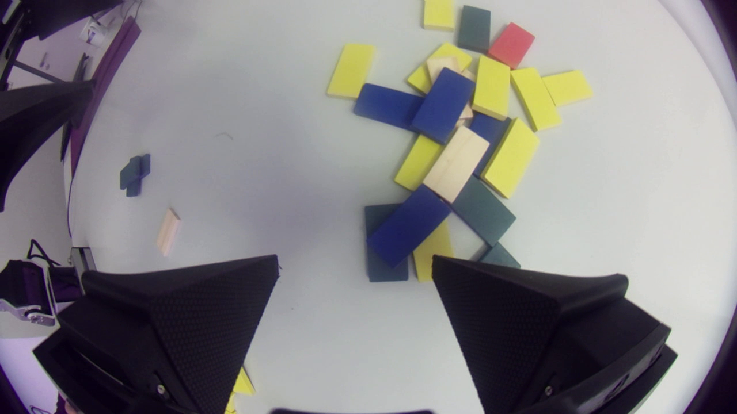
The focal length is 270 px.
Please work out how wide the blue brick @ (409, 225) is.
2.1 cm
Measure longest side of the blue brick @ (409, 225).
4.3 cm
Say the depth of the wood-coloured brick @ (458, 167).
12.9 cm
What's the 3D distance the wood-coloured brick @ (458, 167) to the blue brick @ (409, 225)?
3.9 cm
